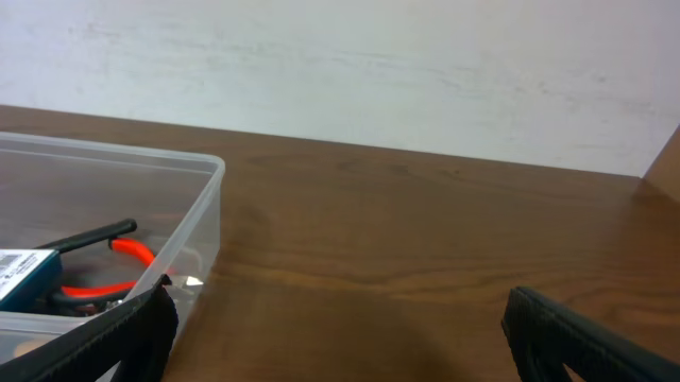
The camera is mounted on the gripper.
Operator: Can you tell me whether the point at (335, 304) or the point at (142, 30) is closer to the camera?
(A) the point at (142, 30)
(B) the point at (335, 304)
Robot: B
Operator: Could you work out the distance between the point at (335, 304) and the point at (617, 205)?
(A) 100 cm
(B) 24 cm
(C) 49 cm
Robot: C
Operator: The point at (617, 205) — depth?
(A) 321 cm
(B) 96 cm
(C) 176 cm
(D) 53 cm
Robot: D
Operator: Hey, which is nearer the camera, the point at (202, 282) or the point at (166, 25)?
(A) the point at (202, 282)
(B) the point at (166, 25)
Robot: A
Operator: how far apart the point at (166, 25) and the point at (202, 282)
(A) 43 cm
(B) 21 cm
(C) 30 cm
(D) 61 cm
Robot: A
